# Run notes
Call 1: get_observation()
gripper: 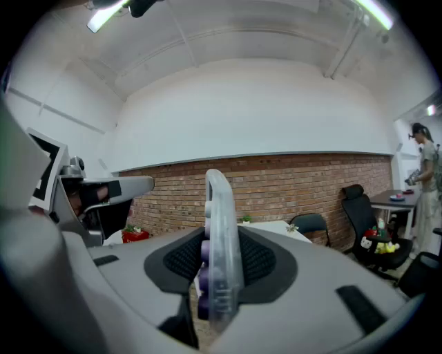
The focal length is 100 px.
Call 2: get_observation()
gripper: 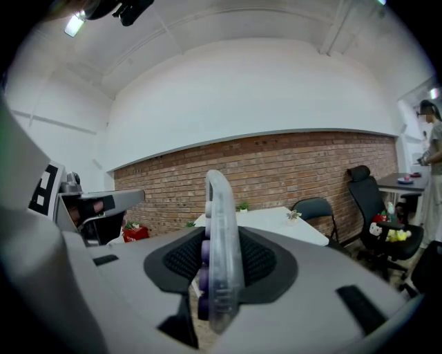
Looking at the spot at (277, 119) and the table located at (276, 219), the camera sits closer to the table located at (276, 219).
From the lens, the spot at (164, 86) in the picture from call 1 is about 119.7 cm away.
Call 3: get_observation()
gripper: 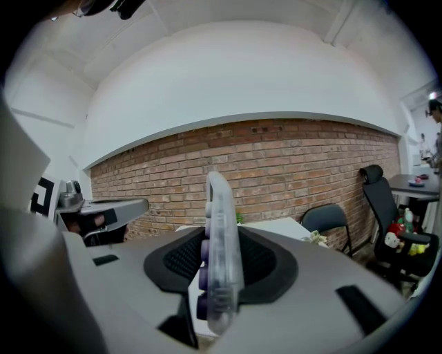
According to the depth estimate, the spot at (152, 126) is 60.0 cm from the camera.
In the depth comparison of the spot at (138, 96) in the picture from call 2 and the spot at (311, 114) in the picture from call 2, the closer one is the spot at (311, 114) in the picture from call 2.
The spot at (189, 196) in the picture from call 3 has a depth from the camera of 70.8 cm.
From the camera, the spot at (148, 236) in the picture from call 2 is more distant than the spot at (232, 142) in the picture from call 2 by 21.7 cm.
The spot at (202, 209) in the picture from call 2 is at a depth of 101.0 cm.
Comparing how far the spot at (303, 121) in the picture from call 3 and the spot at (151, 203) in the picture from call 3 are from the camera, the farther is the spot at (151, 203) in the picture from call 3.
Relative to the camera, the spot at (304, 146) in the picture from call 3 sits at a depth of 59.6 cm.
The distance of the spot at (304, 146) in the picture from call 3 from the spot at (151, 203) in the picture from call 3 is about 124.8 cm.
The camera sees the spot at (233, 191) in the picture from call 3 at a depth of 66.6 cm.
